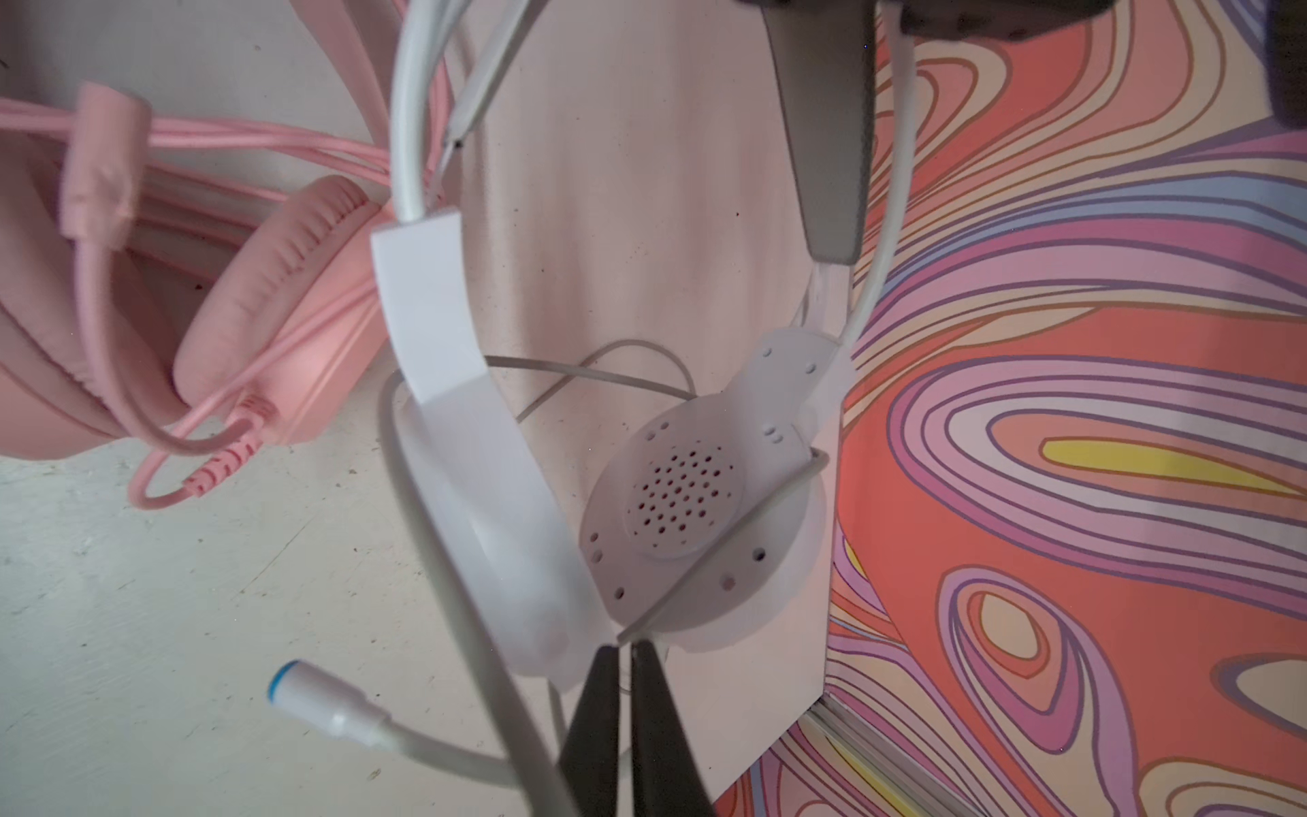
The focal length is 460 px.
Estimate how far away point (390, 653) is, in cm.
28.9
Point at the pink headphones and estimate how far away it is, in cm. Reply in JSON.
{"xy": [102, 376], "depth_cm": 9.5}
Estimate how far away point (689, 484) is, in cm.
18.9
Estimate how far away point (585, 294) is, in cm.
31.5
